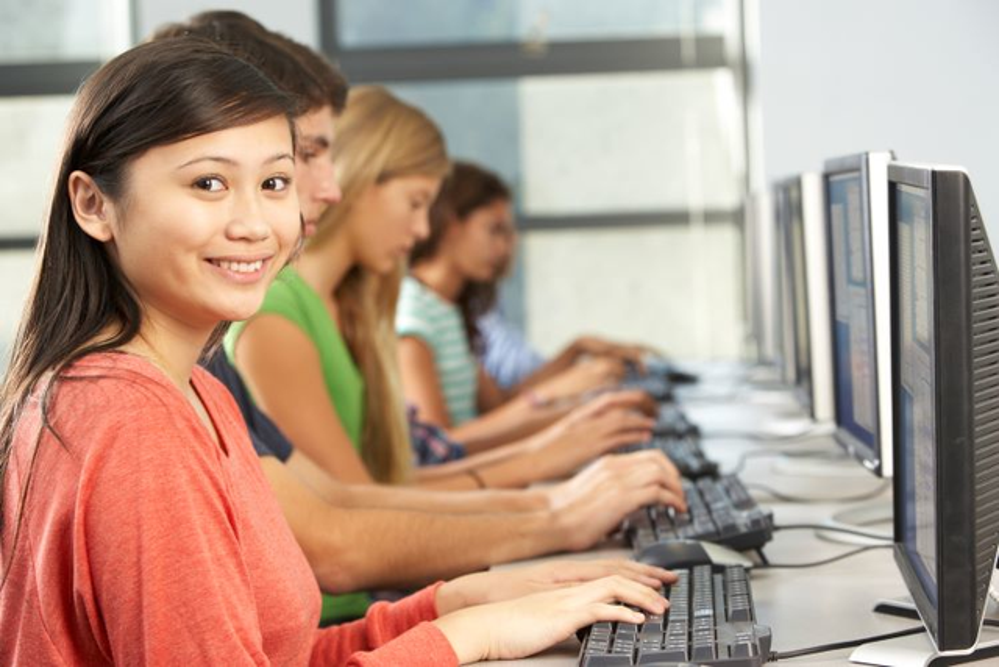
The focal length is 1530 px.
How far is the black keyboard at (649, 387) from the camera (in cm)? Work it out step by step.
Edge pixels: (625, 378), (673, 398)
Actual size ~ 12.5 cm
Size in pixels = sqrt((673 - 625)**2 + (398 - 378)**2) = 52 px
Depth = focal length * actual size / size in pixels = 1530 * 12.5 / 52 = 367.8 cm
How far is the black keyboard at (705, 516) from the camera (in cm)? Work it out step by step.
Edge pixels: (626, 524), (774, 529)
Actual size ~ 17.4 cm
Size in pixels = sqrt((774 - 626)**2 + (529 - 524)**2) = 148 px
Depth = focal length * actual size / size in pixels = 1530 * 17.4 / 148 = 179.9 cm
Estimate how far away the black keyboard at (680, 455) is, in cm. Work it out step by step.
Edge pixels: (658, 436), (716, 475)
Actual size ~ 10.7 cm
Size in pixels = sqrt((716 - 658)**2 + (475 - 436)**2) = 70 px
Depth = focal length * actual size / size in pixels = 1530 * 10.7 / 70 = 233.9 cm
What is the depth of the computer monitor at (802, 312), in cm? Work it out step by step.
Edge pixels: (802, 173), (813, 419)
Actual size ~ 35.3 cm
Size in pixels = sqrt((813 - 802)**2 + (419 - 173)**2) = 246 px
Depth = focal length * actual size / size in pixels = 1530 * 35.3 / 246 = 219.5 cm
